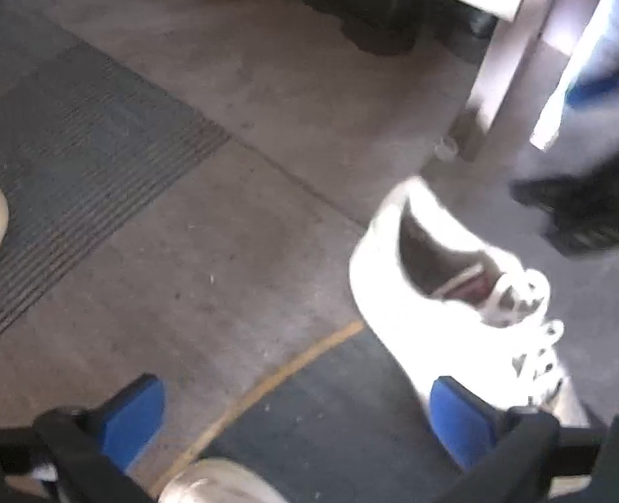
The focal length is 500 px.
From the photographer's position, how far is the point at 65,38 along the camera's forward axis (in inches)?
22.62

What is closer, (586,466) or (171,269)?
(586,466)

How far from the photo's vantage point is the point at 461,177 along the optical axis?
1.566 feet

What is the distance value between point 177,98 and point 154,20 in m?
0.17

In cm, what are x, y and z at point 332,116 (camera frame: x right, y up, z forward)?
(2.4, 14.2, 51.0)

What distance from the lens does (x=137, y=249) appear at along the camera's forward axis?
0.41 meters

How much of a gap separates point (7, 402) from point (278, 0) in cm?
59.0

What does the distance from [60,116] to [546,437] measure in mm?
558

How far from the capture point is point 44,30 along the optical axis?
58.4 cm

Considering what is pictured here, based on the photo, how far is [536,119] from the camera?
532 millimetres

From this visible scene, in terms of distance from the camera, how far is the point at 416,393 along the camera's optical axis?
359mm

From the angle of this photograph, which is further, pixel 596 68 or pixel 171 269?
pixel 171 269

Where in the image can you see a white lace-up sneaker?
(465, 292)

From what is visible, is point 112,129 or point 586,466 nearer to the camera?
point 586,466

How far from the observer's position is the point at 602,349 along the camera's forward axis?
394 millimetres

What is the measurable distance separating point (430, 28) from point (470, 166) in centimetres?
23.0

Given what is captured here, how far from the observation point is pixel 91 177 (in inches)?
17.82

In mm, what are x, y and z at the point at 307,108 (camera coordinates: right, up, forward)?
(-2, 152, 515)
